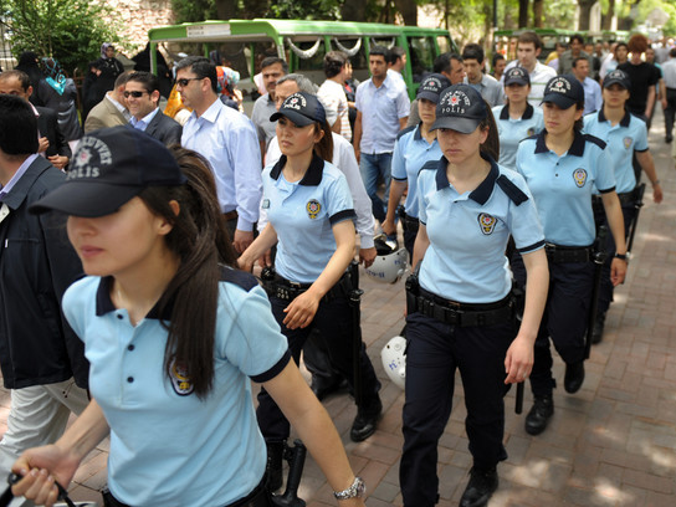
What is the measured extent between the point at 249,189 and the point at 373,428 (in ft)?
6.18

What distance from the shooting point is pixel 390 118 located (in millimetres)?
8076

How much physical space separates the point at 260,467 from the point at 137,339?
21.5 inches

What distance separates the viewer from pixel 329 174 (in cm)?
365

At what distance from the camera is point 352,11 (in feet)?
56.2

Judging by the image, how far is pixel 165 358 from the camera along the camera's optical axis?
1.69 meters

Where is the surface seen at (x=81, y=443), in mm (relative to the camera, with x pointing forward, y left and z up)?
(1922, 706, -522)

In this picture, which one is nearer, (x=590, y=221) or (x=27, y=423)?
(x=27, y=423)

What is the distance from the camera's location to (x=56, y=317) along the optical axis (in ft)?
9.77

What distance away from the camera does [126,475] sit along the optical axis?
6.13ft

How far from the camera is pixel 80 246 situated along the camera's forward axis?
1.60 metres

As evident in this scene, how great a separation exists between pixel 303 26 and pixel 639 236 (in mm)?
5216

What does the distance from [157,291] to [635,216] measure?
5205mm

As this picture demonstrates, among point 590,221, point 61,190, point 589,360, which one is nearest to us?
point 61,190

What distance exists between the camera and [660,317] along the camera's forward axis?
19.8 ft

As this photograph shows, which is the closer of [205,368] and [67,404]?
[205,368]

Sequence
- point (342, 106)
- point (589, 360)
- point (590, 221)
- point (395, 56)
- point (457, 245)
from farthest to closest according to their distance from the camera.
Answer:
point (395, 56)
point (342, 106)
point (589, 360)
point (590, 221)
point (457, 245)

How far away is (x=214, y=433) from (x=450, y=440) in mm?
2644

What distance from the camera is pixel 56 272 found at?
2860 mm

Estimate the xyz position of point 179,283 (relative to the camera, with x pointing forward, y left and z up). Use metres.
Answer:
(1.71, 0.39, -0.07)

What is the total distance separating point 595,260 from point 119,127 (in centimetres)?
338

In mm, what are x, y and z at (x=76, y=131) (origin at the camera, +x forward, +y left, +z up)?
(8381, 3139, 1469)

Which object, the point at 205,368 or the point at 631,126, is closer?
the point at 205,368
